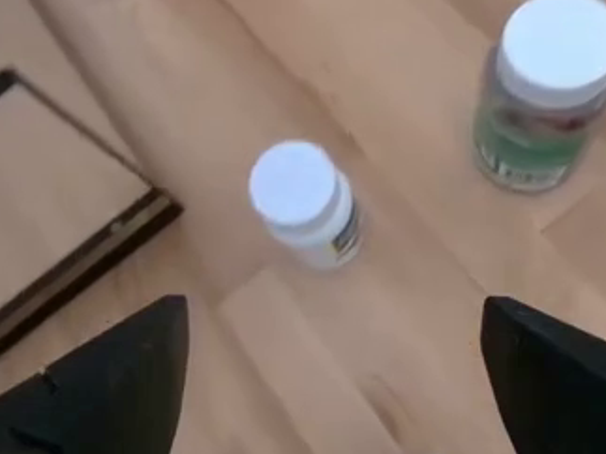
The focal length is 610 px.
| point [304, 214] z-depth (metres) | 0.29 |
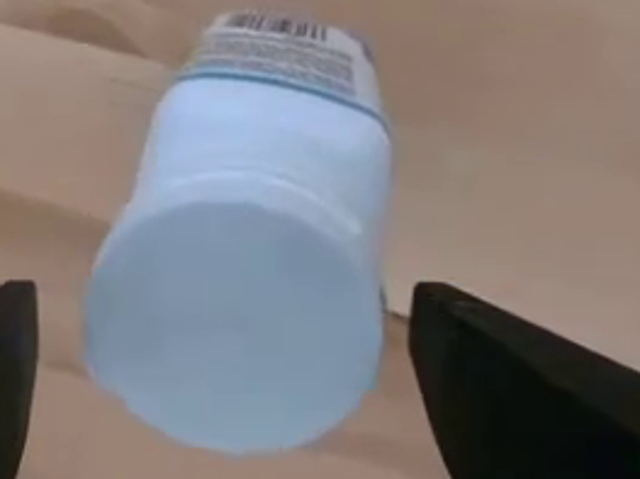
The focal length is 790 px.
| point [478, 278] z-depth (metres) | 0.19 |
